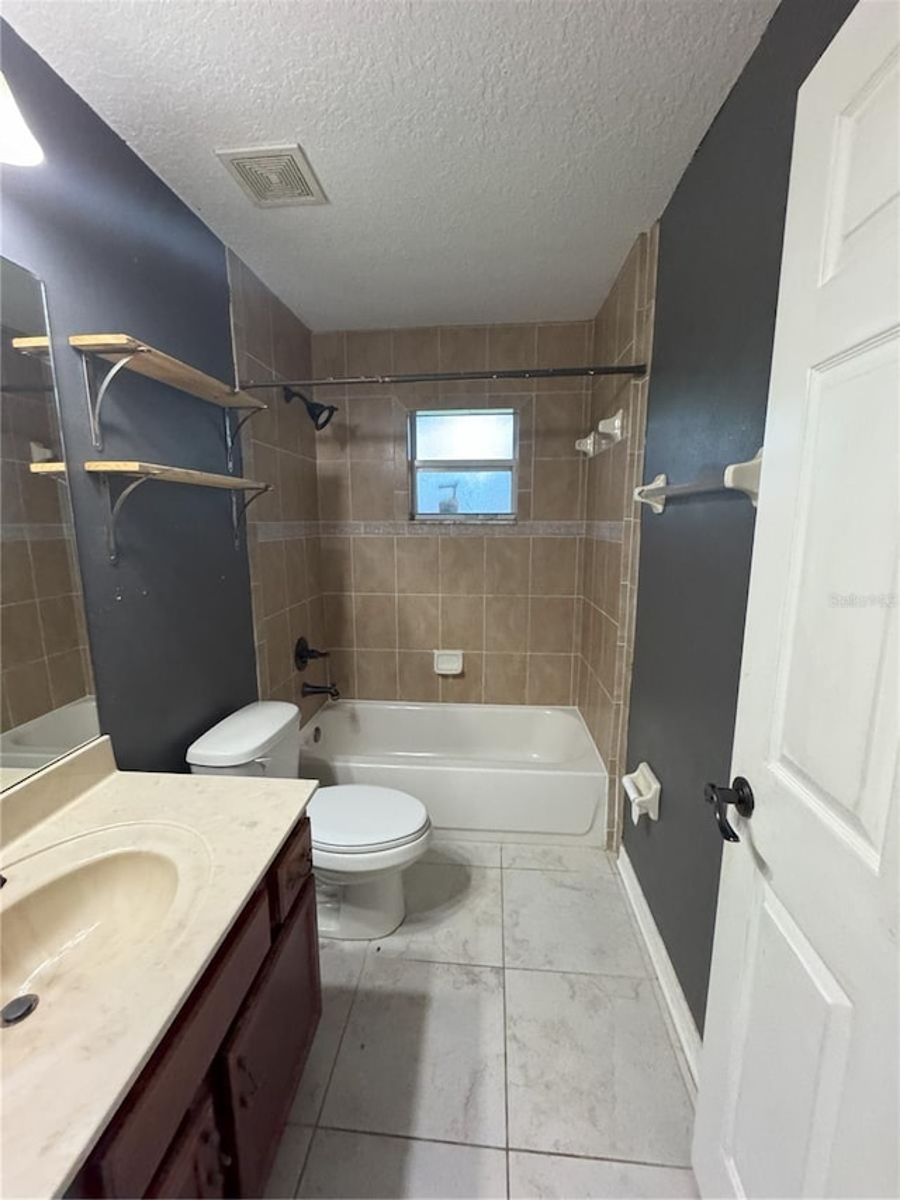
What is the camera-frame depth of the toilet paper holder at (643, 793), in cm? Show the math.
Edges: (640, 763), (655, 821)
Physical size across the view ≈ 20.4 cm
Apparent size = √((655 - 640)² + (821 - 763)²) = 60 px
Focal length ≈ 480 px
Depth = focal length · physical size / apparent size = 480 · 20.4 / 60 = 163.2 cm
